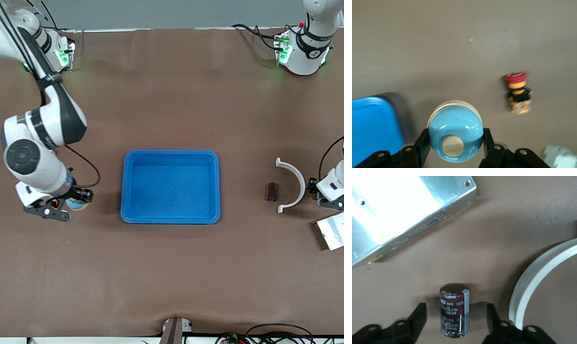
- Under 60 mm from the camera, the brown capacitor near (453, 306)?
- no
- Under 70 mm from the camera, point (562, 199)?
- no
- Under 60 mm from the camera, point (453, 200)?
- no
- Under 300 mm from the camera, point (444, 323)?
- yes
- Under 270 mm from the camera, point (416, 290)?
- yes
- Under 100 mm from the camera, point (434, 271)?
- no
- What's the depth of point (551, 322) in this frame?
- Roughly 157 mm.
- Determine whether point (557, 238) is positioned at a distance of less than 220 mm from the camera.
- yes
